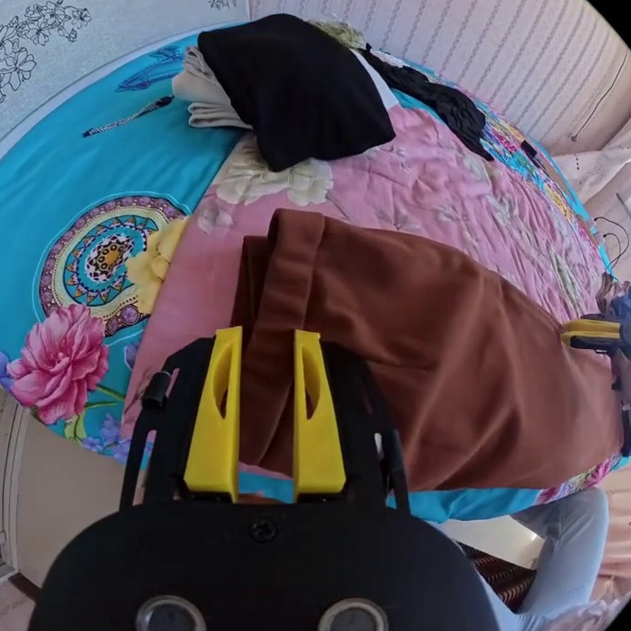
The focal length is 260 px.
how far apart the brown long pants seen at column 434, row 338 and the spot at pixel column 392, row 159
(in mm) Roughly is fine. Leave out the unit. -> 347
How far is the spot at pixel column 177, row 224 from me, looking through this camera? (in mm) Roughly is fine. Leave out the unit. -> 238
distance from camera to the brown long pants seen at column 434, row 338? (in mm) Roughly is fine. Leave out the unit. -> 180
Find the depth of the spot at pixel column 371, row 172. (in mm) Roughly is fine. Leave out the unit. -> 354
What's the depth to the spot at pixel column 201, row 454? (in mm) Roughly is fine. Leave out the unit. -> 60
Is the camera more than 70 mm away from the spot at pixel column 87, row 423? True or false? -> true
